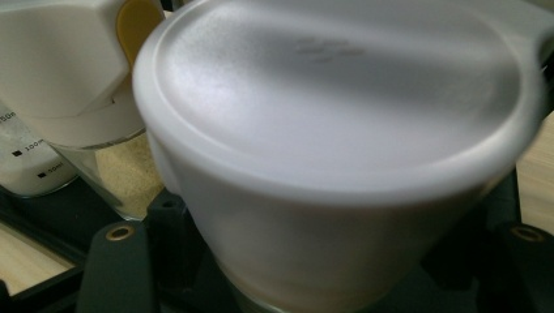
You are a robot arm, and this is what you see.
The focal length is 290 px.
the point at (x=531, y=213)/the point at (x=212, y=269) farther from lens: point at (x=531, y=213)
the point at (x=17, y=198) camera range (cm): 17.5
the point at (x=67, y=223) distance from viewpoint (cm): 16.5
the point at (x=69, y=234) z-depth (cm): 16.1
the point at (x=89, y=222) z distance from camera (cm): 16.5
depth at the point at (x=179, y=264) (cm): 7.4
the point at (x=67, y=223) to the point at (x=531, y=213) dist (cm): 26.8
